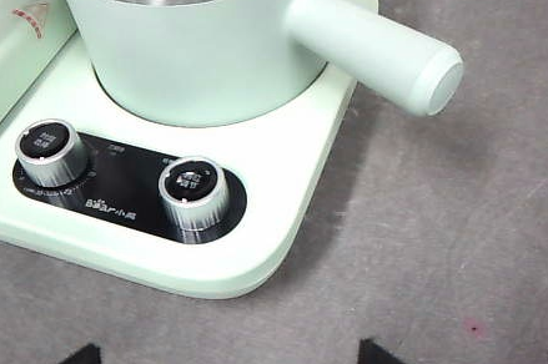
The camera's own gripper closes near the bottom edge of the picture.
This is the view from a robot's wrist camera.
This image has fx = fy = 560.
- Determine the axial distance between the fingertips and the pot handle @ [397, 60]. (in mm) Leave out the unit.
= 148
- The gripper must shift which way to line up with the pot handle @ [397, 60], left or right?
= right
